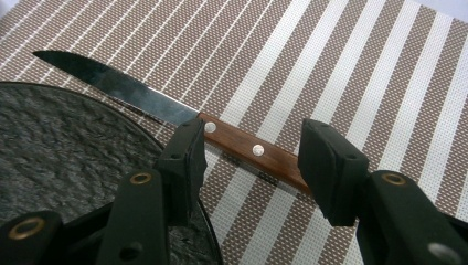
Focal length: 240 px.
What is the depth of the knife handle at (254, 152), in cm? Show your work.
Physical span ≈ 1.3 cm
Endpoints: (249, 163), (261, 140)
Span in the image = √((261 − 249)² + (163 − 140)²) = 26 px
Depth = focal length × physical span ÷ span in the image = 240 × 1.3 ÷ 26 = 12.0 cm
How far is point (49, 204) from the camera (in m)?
0.109
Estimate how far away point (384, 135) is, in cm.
13.6
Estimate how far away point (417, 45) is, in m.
0.155
